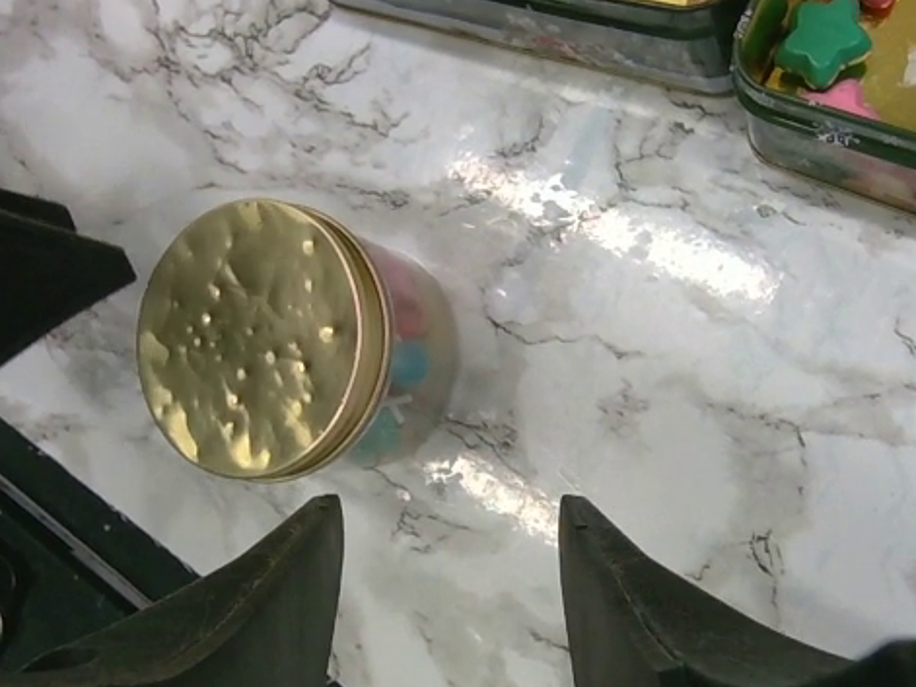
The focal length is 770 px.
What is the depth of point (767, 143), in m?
0.209
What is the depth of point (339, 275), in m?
0.209
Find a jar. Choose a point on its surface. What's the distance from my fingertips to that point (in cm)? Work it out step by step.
Where the fingertips would meet: at (448, 518), depth ~ 14.9 cm
Jar: at (300, 343), depth ~ 21.4 cm
Forward = object depth - fingertip depth = 21.4 - 14.9 = 6.5 cm
Right of the fingertips ~ -4.4 cm
Down from the fingertips ~ -4.0 cm
Distance = sqrt(forward**2 + right**2 + down**2) = sqrt(6.5**2 + (-4.4)**2 + (-4.0)**2) = 8.8 cm
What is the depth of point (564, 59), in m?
0.249
